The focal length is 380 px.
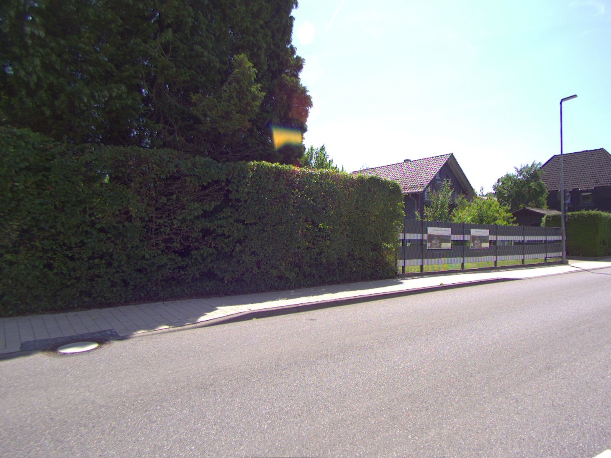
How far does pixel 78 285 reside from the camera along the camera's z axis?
6.19 meters

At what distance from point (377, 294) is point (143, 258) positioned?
196 inches

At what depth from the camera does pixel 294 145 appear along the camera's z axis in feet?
34.8

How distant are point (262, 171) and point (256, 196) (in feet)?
1.86

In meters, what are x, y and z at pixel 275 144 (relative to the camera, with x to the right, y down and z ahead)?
(-0.80, -2.12, 9.81)

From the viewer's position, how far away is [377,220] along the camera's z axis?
35.3ft

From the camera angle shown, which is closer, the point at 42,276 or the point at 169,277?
the point at 42,276

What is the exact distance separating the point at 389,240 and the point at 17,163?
9210mm

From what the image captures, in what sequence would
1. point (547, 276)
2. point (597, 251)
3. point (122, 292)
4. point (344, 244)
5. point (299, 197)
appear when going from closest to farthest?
point (122, 292) < point (299, 197) < point (344, 244) < point (547, 276) < point (597, 251)

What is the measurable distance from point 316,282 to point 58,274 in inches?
223

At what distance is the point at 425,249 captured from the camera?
12734 mm

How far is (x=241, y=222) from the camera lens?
27.7ft

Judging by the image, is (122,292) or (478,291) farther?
(478,291)

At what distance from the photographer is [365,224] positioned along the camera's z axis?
34.1ft

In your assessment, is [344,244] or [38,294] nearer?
[38,294]

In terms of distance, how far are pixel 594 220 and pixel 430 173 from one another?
14.1m

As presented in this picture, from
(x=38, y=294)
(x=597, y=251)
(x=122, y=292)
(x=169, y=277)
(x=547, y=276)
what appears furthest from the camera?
(x=597, y=251)

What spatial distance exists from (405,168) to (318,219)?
106ft

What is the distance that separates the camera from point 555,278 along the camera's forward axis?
12.4 metres

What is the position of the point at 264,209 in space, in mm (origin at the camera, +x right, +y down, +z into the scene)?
(-921, -419, 8303)

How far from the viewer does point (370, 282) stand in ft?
31.8

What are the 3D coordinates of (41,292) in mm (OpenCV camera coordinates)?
(-4262, 987, 5849)

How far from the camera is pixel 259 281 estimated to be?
846 cm
